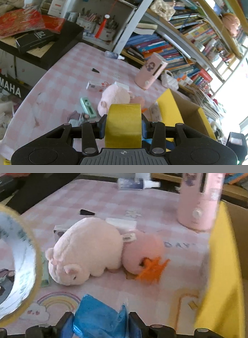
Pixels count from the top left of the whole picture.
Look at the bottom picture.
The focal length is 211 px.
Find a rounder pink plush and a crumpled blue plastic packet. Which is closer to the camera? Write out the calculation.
Rounder pink plush: at (142, 251), depth ≈ 27.0 cm
Crumpled blue plastic packet: at (100, 323), depth ≈ 12.0 cm
Comparison: 12.0 < 27.0
Answer: crumpled blue plastic packet
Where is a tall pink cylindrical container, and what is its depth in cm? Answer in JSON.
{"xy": [202, 190], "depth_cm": 33.3}
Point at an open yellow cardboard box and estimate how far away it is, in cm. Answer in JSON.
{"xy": [223, 260], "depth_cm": 18.1}
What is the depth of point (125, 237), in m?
0.287
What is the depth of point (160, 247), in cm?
26.9
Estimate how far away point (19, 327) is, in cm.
24.0
